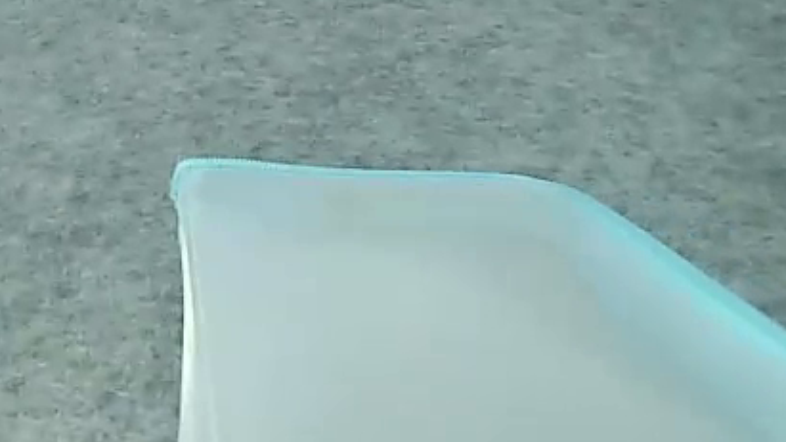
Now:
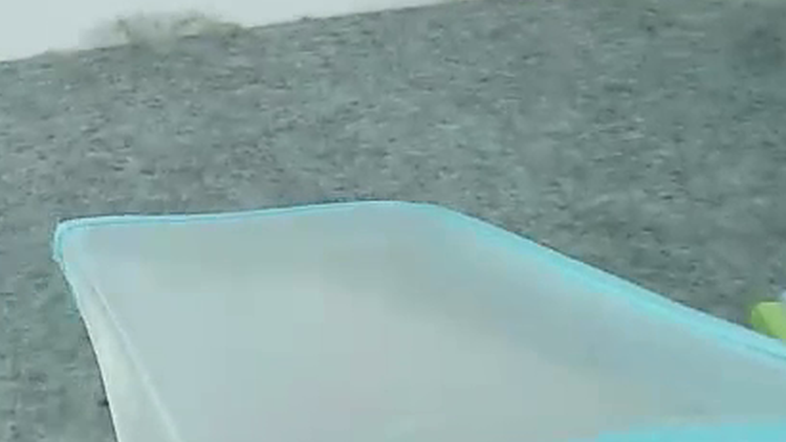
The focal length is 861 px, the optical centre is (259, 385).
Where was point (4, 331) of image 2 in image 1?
[143, 252]
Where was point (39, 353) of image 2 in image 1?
[175, 275]
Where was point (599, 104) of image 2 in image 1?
[765, 36]
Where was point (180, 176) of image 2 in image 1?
[316, 100]
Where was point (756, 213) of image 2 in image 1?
out of view
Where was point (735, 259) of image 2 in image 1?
out of view
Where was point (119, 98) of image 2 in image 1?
[253, 14]
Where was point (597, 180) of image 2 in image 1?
[758, 120]
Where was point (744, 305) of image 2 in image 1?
out of view
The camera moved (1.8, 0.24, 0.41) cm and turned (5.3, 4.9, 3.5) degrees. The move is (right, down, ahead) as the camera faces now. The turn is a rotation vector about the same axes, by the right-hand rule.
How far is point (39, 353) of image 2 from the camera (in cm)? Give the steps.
In image 1: (175, 275)
Lens distortion: small
Corrected for the turn = (175, 275) rotated by (-5.3, -4.9, -3.5) degrees = (97, 362)
Disparity in x = 97 - 39 = 58 px
Pixels from centre = 97 - 259 = -162 px
Depth = (focal length × move right - pixels from centre × move ahead) / disparity = (861 × 1.8 - (-162) × 0.41) / 58 = (1549.8 - (-66.42)) / 58 = 1616.22 / 58 = 27.9 cm
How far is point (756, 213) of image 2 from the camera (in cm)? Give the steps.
In image 1: out of view, so can't triangulate
Depth by eye ≈ 31.6 cm
